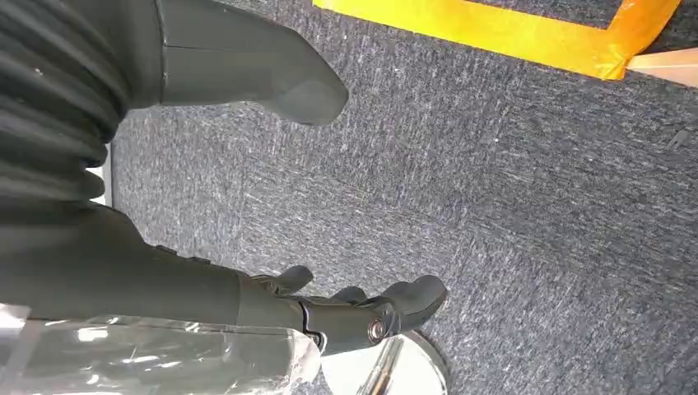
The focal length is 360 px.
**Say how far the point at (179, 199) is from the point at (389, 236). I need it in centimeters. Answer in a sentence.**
It comes to 62.8 cm.

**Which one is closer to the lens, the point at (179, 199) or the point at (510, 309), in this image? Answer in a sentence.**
Pretty sure it's the point at (510, 309).

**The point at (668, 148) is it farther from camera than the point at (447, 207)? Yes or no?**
no

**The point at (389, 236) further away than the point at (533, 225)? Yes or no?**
yes

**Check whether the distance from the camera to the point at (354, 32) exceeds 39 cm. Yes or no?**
yes

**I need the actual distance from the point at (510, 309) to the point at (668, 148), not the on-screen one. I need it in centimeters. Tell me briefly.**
About 35.6 cm.

